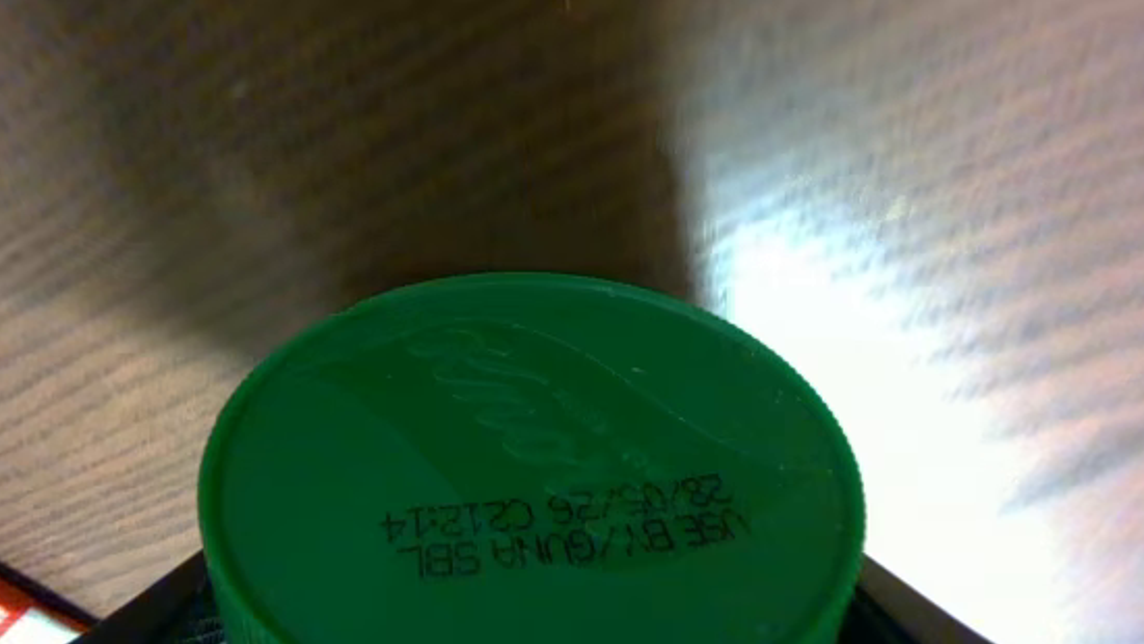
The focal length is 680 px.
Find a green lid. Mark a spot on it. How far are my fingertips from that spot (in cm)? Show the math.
Where the fingertips would meet: pixel (511, 572), depth ≈ 9.5 cm
Green lid: pixel (534, 507), depth ≈ 6.7 cm
Forward = object depth - fingertip depth = 6.7 - 9.5 = -2.8 cm
Right of the fingertips ≈ 0.2 cm
Down from the fingertips ≈ -1.7 cm
Distance = √(forward² + right² + down²) = √((-2.8)² + 0.2² + (-1.7)²) = 3.3 cm
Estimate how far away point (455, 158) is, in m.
0.09
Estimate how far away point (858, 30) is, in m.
0.08
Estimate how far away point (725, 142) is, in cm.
8.9
